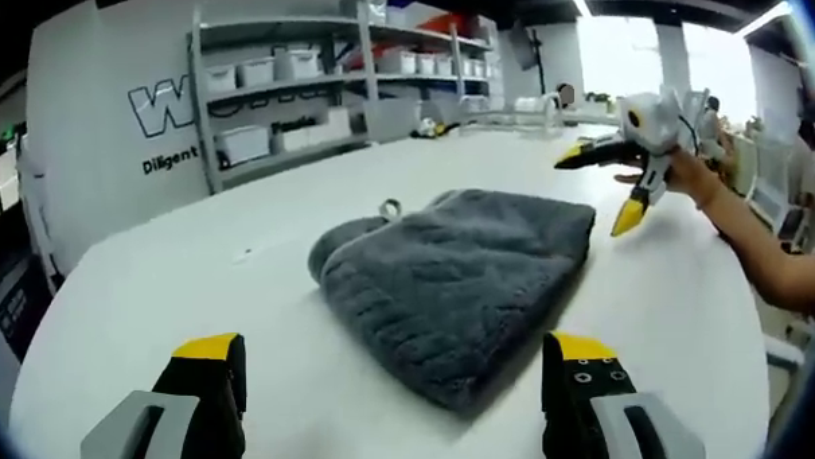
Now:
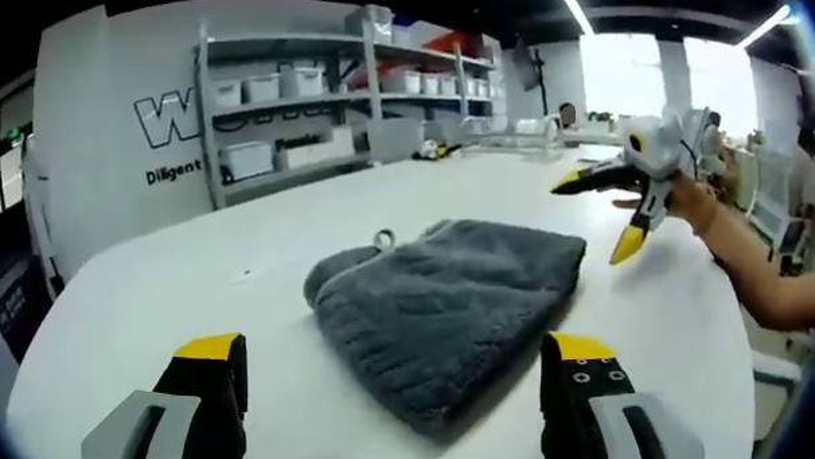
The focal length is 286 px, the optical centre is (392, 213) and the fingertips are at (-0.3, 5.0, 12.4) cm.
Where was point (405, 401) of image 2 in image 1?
[426, 373]
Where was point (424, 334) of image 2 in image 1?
[440, 303]
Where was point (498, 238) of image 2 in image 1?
[508, 207]
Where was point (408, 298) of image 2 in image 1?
[422, 265]
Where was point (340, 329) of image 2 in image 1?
[351, 299]
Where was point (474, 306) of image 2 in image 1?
[489, 273]
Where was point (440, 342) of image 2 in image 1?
[457, 311]
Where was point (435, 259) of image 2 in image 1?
[445, 228]
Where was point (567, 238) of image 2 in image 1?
[577, 207]
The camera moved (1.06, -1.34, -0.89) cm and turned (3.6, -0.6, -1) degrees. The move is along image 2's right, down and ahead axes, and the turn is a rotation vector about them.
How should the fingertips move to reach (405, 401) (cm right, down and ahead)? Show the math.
Same point in image 1: (426, 373)
Lens distortion: too large to triangulate
Estimated depth ≈ 13.2 cm
Right of the camera ≈ 0.7 cm
Down from the camera ≈ 10.3 cm
From the fingertips = (right, down, depth) − fingertips = (0.7, 10.3, 13.2) − (-0.3, 5.0, 12.4) = (1.0, 5.3, 0.8) cm
Between the fingers? no
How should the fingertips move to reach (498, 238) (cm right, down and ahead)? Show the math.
Same point in image 1: (508, 207)
Lens distortion: too large to triangulate
Estimated depth ≈ 28.8 cm
Right of the camera ≈ 11.2 cm
Down from the camera ≈ 2.7 cm
From the fingertips = (right, down, depth) − fingertips = (11.2, 2.7, 28.8) − (-0.3, 5.0, 12.4) = (11.5, -2.3, 16.4) cm
Between the fingers? no
